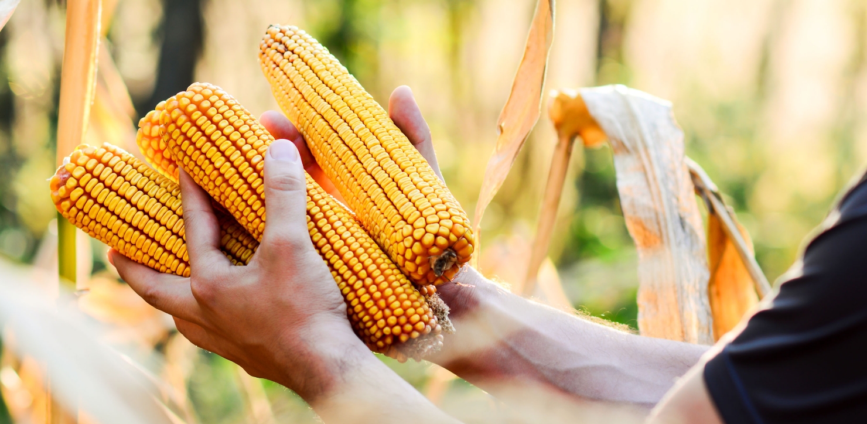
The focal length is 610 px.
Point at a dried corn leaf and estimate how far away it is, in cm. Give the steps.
Pixel: (657, 212)
Edges: (626, 88), (688, 341)
Apparent span = sqrt((688 - 626)^2 + (341 - 88)^2) = 260 px
Physical span ≈ 19.0 cm
Depth = focal length * physical span / apparent span = 610 * 19.0 / 260 = 44.6 cm
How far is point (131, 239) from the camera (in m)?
0.319
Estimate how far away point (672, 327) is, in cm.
44.0
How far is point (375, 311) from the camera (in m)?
0.287
